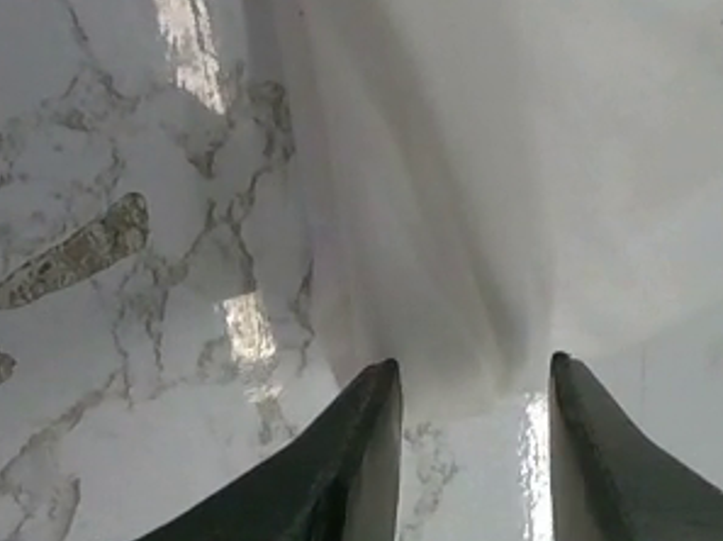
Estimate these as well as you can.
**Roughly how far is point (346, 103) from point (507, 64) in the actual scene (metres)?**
0.025

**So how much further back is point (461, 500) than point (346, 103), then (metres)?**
0.064

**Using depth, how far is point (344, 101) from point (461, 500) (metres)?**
0.102

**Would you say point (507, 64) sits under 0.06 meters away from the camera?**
no

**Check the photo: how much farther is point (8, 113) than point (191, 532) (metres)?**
0.054

